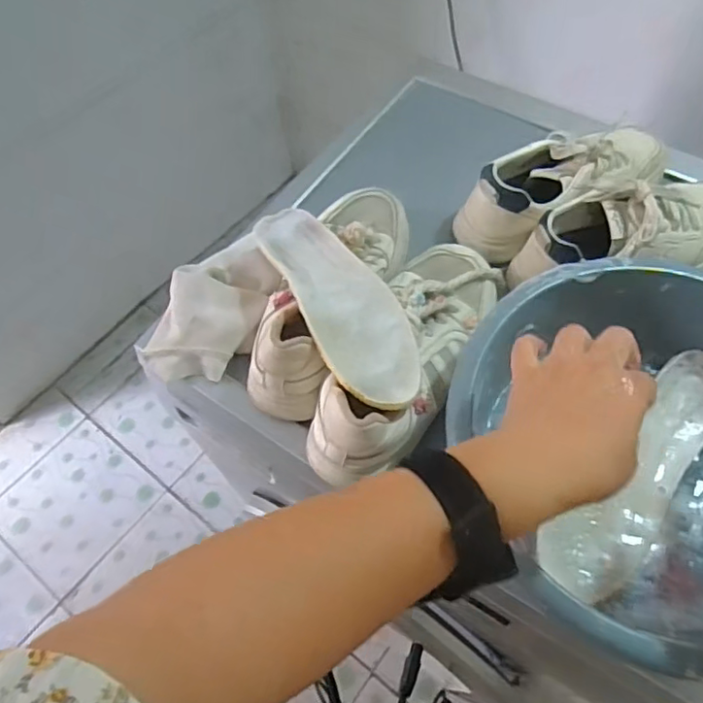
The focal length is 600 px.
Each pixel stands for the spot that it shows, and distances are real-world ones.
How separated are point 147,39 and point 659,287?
134.3cm

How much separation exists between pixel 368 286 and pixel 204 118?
4.229ft

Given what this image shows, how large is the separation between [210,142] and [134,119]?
0.708ft

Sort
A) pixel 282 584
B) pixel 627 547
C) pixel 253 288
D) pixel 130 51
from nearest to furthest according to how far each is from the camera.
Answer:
pixel 282 584 → pixel 627 547 → pixel 253 288 → pixel 130 51

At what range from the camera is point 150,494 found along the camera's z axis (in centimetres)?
145.5

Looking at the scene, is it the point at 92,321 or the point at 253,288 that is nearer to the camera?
the point at 253,288

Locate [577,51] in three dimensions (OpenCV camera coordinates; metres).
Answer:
(0.391, -0.518, 1.012)

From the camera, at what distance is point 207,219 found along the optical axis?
5.804ft

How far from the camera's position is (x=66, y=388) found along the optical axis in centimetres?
152.7

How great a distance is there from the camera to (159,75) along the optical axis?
4.826 ft

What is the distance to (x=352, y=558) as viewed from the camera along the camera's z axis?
0.820 feet

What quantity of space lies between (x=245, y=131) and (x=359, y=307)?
1.362 m

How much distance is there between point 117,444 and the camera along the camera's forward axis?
4.849 ft

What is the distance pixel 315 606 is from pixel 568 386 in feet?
0.576

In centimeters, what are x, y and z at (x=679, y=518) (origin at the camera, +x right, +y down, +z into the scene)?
(25.5, 12.9, 45.6)

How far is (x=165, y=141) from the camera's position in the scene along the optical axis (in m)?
1.575

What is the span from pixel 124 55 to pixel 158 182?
1.067 ft

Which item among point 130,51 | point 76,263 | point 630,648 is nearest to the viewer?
point 630,648

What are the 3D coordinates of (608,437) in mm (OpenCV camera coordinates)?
(131, 44, 300)

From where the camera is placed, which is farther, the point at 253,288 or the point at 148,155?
the point at 148,155

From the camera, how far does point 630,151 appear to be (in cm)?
62.2

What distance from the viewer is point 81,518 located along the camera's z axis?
55.35 inches

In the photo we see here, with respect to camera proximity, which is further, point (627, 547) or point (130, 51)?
point (130, 51)
